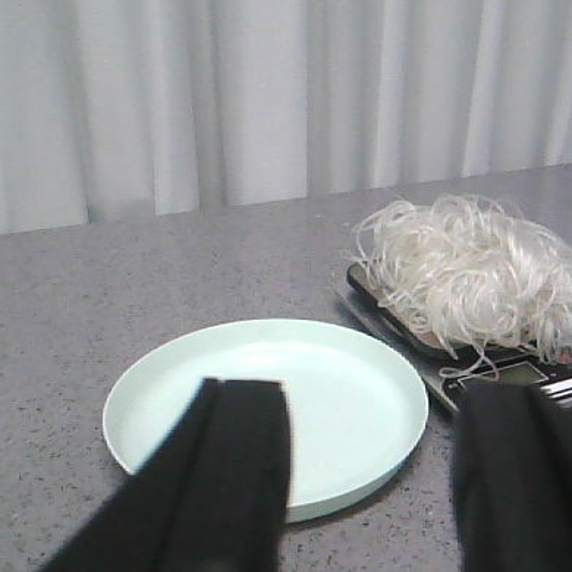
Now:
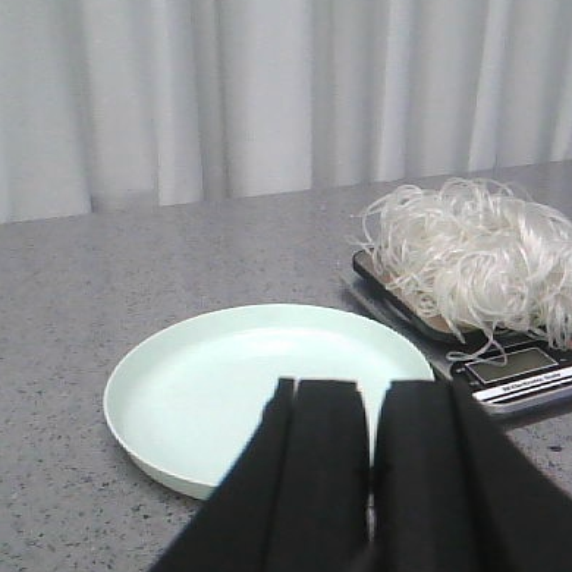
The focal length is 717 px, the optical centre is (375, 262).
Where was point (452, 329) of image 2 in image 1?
[444, 345]
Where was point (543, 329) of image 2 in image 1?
[533, 344]
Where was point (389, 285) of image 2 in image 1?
[382, 301]
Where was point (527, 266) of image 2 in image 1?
[516, 284]
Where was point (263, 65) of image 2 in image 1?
[258, 74]
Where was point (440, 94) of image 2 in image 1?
[435, 101]
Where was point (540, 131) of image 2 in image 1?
[534, 135]
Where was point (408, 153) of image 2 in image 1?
[403, 159]
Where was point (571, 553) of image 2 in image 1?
on the gripper
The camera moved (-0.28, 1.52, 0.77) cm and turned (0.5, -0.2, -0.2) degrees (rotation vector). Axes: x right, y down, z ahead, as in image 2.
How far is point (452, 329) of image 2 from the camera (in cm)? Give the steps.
Same point in image 1: (444, 345)
Lens distortion: small
Corrected for the turn = (444, 345) rotated by (-0.5, 0.2, 0.2) degrees = (446, 352)
Disparity in y = 352 - 329 = 23 px
Pixels from centre = 352 - 262 = 90 px
Depth = (focal length × move down - pixels from centre × move ahead) / disparity = (717 × 1.52 - 90 × 0.77) / 23 = (1089.84 - 69.3) / 23 = 1020.54 / 23 = 44.4 cm
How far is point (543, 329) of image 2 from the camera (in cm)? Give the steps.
Same point in image 1: (533, 344)
Lens distortion: small
Corrected for the turn = (533, 344) rotated by (-0.5, 0.2, 0.2) degrees = (535, 351)
Disparity in y = 351 - 329 = 22 px
Pixels from centre = 351 - 262 = 89 px
Depth = (focal length × move down - pixels from centre × move ahead) / disparity = (717 × 1.52 - 89 × 0.77) / 22 = (1089.84 - 68.53) / 22 = 1021.31 / 22 = 46.4 cm
